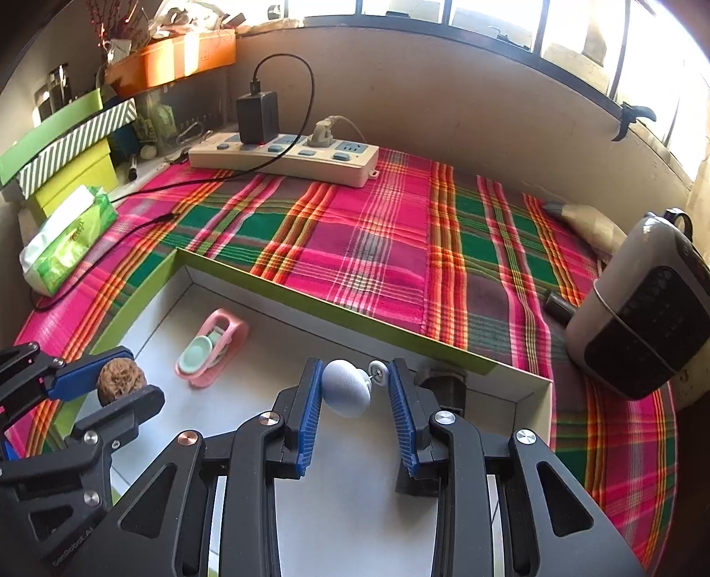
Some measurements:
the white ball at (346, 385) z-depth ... 100 mm
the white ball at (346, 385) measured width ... 21 mm
